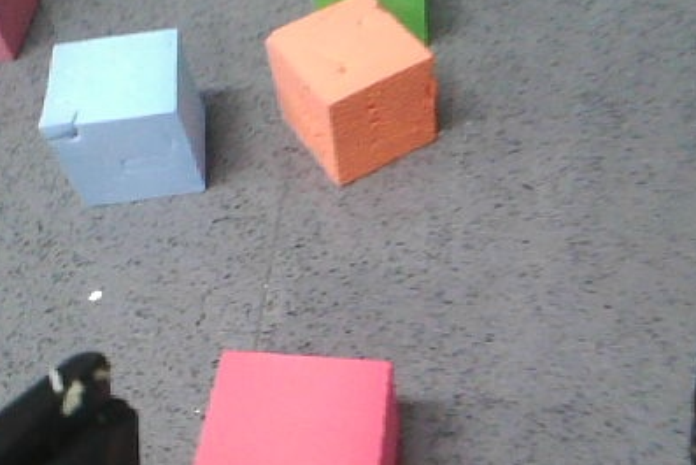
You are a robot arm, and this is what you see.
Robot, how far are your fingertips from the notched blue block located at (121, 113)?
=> That's about 31.7 cm.
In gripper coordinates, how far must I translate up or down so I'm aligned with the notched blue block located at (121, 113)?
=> Shift 4.4 cm down.
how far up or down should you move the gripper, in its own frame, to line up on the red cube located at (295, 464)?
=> It's 11.9 cm down.
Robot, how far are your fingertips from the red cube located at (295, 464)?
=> That's about 18.4 cm.
